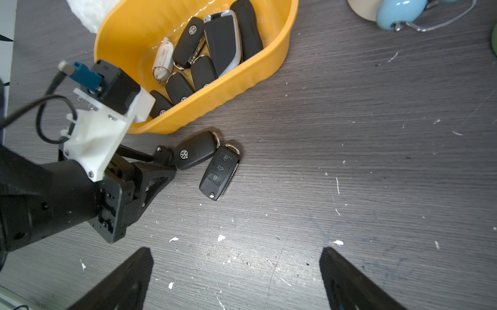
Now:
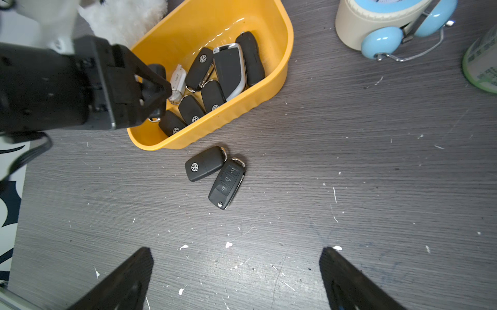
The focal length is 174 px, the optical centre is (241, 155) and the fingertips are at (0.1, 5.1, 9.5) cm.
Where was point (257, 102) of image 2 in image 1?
[253, 81]
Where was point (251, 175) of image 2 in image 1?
[246, 163]
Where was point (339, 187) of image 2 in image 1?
[342, 177]
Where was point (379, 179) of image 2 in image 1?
[387, 169]
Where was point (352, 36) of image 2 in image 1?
[365, 3]
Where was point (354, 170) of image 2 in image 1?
[360, 159]
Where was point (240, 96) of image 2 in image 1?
[234, 71]
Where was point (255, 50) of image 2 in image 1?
[253, 20]
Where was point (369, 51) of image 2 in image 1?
[385, 19]
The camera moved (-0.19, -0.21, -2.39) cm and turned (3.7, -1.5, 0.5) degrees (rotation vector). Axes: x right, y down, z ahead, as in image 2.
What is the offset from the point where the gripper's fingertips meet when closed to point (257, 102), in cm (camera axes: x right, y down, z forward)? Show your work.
Same point in image 1: (253, 81)
Lens distortion: small
With the camera's turn undone = (253, 81) rotated by (-3.7, 1.5, -0.5) degrees = (257, 94)
Shift in y = 94 - 102 = -8 px, too small to triangulate
Depth by eye ≈ 23.5 cm
Right of the camera ≈ 2.1 cm
Down from the camera ≈ -6.7 cm
Offset = (right, down, depth) - fingertips = (2.1, -6.7, 23.5) - (0.1, 5.1, 9.5) = (2.0, -11.8, 14.0) cm
Between the fingers? no
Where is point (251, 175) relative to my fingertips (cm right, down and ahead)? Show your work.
Same point in image 1: (246, 163)
Lens distortion: small
With the camera's turn undone = (246, 163) rotated by (-3.7, 1.5, -0.5) degrees = (251, 174)
Shift in y = 174 - 175 = -1 px, too small to triangulate
Depth by eye ≈ 25.0 cm
Right of the camera ≈ 1.3 cm
Down from the camera ≈ 2.7 cm
Offset = (right, down, depth) - fingertips = (1.3, 2.7, 25.0) - (0.1, 5.1, 9.5) = (1.2, -2.4, 15.5) cm
Between the fingers? no
